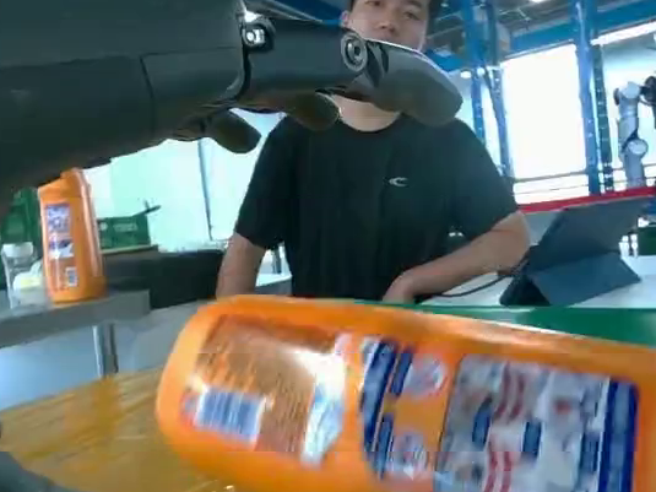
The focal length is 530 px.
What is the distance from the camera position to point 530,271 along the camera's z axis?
672 millimetres

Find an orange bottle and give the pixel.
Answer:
[491, 412]

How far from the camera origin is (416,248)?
109.1 centimetres

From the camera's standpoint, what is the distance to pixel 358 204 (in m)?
1.086

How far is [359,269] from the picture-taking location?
1.099m

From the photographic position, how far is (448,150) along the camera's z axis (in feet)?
3.587

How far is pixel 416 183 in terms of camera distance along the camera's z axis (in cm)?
107.8
